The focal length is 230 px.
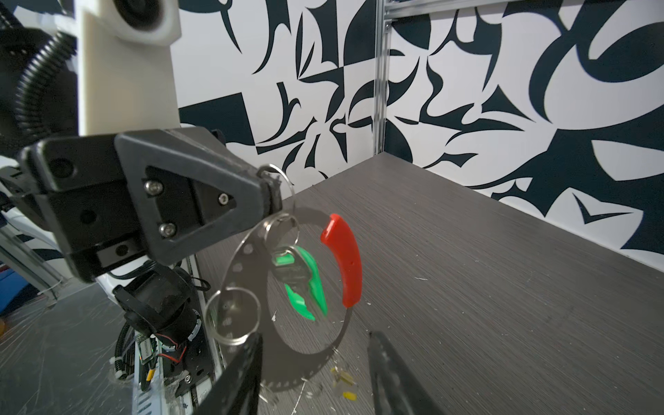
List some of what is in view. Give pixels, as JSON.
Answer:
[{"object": "red sleeve", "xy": [344, 259]}, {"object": "green tag", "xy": [316, 286]}, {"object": "keyring", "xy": [248, 248]}]

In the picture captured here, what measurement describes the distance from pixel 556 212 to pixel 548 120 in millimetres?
198

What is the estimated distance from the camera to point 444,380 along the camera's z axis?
1.078 ft

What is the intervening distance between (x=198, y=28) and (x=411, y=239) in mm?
639

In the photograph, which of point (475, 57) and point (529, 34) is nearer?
point (529, 34)

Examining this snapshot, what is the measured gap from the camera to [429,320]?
1.293ft

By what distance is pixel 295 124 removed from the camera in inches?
28.35

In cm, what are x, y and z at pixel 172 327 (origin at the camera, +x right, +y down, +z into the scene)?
(-22.3, 17.0, 36.0)

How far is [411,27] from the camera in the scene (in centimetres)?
66.1

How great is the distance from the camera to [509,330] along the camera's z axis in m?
0.37

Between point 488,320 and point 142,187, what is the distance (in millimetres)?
491

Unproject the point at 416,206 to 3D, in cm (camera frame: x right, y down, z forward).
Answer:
(26.8, -0.8, 62.1)

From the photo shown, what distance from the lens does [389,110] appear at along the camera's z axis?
834 millimetres

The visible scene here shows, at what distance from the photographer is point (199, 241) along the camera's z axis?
0.12 m

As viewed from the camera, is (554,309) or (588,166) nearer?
(554,309)

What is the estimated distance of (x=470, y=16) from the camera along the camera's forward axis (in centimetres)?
53.6

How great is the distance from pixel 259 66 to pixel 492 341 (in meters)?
0.72

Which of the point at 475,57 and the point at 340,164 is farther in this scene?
the point at 340,164
